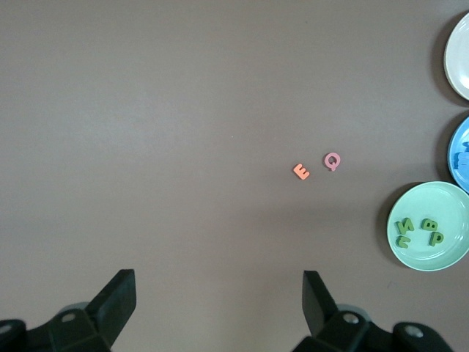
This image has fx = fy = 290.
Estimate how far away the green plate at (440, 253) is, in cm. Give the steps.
True size ≈ 20.0 cm
Edge pixels: (427, 182), (427, 271)
Size in the image = 271 − 182 = 89 px
Distance = focal length × true size / size in the image = 290 × 20.0 / 89 = 65.2 cm
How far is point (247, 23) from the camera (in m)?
0.572
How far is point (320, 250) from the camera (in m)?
0.632
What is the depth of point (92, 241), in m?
0.614
